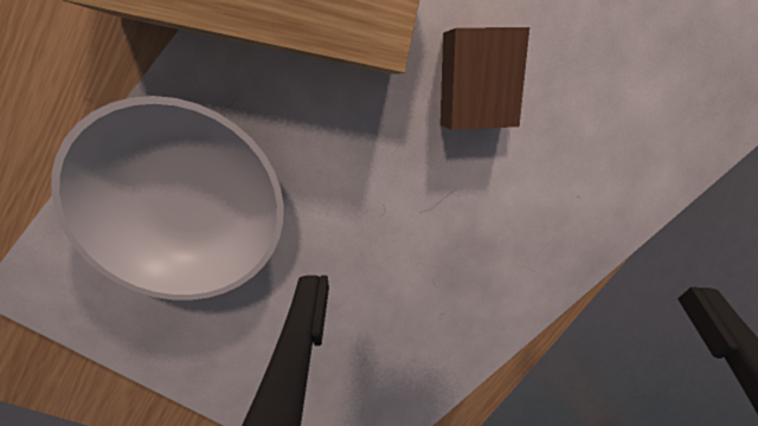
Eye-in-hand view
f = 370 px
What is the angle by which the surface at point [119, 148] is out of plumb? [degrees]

48°

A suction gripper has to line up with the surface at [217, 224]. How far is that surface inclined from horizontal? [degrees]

0°

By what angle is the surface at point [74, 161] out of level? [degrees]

62°

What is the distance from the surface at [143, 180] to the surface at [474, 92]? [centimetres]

16.1 cm

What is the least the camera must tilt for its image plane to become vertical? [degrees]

68°

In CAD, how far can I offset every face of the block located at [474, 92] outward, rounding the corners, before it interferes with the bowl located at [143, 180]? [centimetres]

8.4 cm

